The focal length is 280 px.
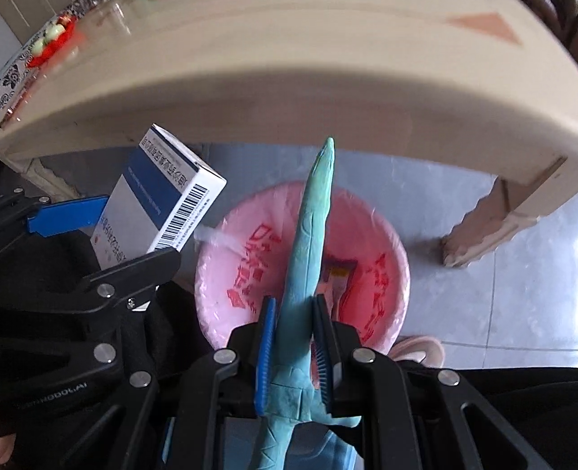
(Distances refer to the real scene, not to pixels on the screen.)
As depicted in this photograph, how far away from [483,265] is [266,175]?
577 mm

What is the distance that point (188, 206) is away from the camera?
0.382 feet

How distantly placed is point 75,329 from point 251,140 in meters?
0.25

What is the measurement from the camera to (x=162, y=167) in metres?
0.12

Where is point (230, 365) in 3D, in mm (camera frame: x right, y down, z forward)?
(-18, 39, 75)

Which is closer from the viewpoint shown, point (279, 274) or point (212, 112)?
point (212, 112)

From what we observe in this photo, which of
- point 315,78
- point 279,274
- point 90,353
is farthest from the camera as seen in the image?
point 279,274

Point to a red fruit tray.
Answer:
[52, 37]

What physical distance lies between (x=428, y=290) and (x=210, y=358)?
563 millimetres

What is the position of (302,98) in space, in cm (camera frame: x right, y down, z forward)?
(1.0, -10.5, 19.4)

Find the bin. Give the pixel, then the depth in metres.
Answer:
[249, 271], 0.421 metres

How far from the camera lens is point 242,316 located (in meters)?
0.38

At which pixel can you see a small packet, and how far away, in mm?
[339, 280], 463 mm

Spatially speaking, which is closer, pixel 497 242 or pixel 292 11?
pixel 292 11

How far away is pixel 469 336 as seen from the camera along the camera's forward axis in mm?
480

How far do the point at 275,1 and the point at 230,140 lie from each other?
6.82 inches

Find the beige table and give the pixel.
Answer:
(317, 81)

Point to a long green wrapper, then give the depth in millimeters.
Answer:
(310, 235), 133 millimeters

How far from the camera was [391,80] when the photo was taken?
16.1 centimetres

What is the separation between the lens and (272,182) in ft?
2.23

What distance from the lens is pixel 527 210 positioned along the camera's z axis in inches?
10.24

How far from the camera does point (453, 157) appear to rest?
0.23 meters
